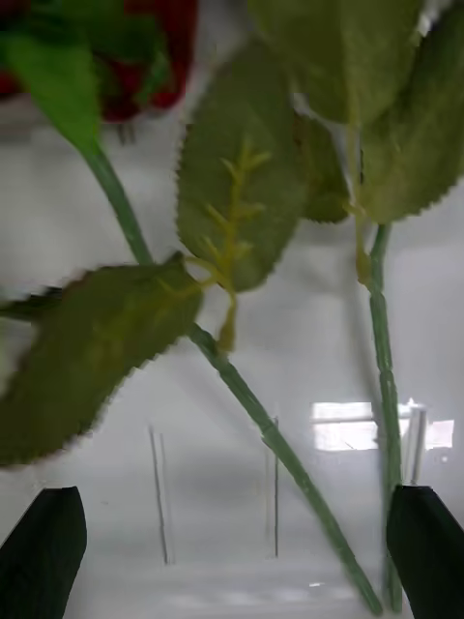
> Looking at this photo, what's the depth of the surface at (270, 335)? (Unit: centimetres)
14 cm
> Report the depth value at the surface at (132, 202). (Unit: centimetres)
13 cm
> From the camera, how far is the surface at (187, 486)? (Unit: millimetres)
157 mm
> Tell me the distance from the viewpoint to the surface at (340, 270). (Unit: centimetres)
13 cm
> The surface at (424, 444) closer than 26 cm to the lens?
yes
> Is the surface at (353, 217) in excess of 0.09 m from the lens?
yes
